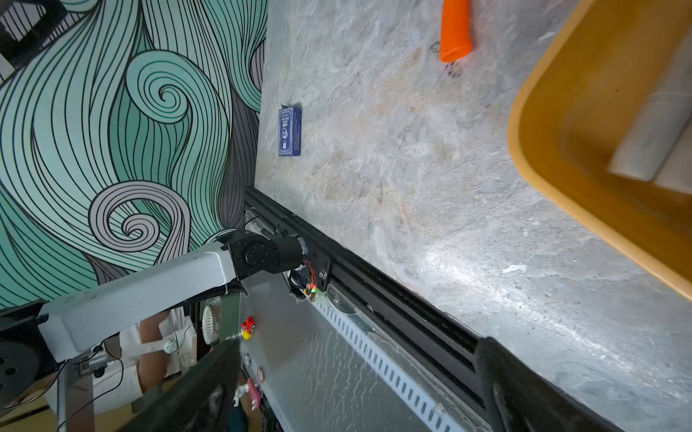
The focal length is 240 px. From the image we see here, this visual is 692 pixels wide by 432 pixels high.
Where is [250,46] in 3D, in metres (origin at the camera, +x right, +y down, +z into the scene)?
(-0.255, -0.389, 0.605)

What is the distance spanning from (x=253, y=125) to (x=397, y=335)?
0.608 metres

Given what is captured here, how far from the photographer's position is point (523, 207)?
0.785 feet

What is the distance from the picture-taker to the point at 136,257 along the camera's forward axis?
1.911 feet

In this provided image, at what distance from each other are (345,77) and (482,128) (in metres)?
0.238

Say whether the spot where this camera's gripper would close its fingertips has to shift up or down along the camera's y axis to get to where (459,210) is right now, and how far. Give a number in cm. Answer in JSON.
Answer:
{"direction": "up", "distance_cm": 5.4}

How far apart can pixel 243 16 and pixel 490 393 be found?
0.765 m

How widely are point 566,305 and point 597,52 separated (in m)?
0.195

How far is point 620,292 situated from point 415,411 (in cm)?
27.2

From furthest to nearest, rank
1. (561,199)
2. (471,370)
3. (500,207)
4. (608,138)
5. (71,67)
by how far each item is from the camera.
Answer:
(71,67) > (471,370) > (500,207) > (608,138) > (561,199)

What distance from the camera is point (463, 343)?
29.1cm

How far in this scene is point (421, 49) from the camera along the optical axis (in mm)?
304

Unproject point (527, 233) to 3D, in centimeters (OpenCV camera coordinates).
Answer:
(17.1, 1.8, 23.8)

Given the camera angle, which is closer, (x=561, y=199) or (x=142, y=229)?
(x=561, y=199)

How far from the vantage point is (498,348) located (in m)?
0.083

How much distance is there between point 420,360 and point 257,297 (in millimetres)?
504

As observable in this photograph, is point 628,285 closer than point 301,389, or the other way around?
point 628,285

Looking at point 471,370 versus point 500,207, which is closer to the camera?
point 500,207

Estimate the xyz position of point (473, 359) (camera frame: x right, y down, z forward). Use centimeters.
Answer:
(13.9, 15.6, 27.9)

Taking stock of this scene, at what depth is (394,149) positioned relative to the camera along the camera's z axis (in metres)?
0.340

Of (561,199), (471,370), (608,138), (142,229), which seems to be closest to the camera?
(561,199)

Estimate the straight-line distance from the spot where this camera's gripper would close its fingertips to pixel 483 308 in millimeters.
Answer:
232

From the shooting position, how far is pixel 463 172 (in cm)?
27.7

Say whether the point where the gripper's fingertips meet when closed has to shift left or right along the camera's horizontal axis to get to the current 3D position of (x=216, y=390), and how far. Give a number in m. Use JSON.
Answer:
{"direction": "left", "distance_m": 0.048}

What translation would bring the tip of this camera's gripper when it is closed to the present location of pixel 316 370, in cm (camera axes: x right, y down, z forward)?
(-7.3, 24.8, 39.9)

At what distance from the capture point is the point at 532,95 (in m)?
0.170

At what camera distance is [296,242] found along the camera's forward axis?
18.73 inches
